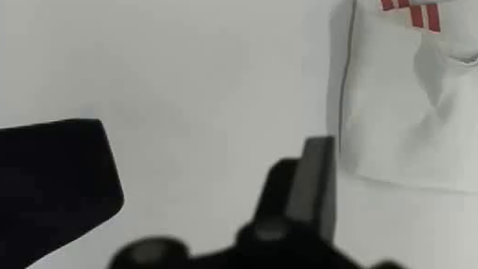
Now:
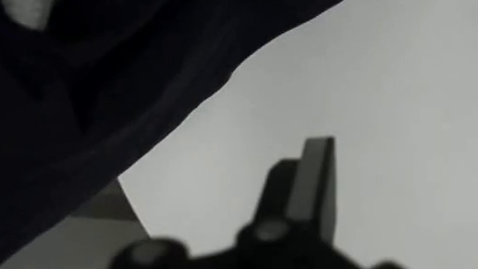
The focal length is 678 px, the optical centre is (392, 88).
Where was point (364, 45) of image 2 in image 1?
hidden
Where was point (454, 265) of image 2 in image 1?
out of view
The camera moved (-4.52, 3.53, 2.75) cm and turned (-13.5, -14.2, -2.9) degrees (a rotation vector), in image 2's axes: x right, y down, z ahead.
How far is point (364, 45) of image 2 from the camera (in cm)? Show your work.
In image 1: hidden, so can't triangulate
Estimated depth ≈ 62.1 cm
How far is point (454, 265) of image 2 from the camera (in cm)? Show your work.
In image 1: out of view, so can't triangulate
Estimated depth ≈ 72.7 cm
